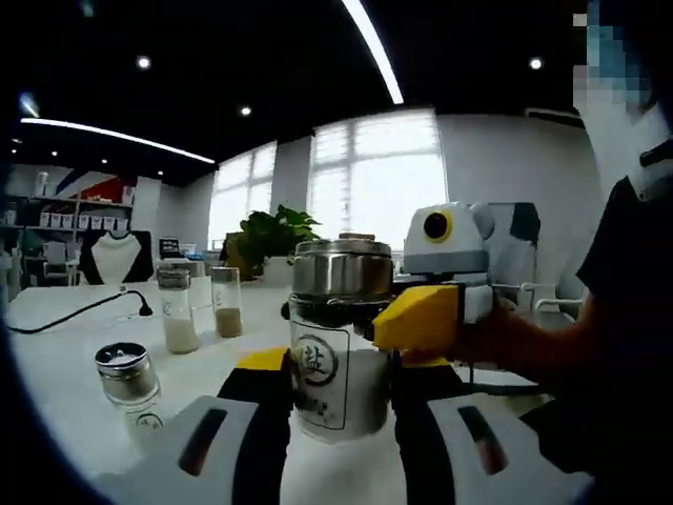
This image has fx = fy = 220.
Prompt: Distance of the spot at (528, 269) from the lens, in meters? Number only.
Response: 1.105

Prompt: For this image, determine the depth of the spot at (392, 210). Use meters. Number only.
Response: 2.483

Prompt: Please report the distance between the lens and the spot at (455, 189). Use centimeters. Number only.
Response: 205.0

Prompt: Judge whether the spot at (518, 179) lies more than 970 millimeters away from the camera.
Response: yes

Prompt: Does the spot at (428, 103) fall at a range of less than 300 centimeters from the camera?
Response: yes

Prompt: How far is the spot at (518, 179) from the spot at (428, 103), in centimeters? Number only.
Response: 137.9

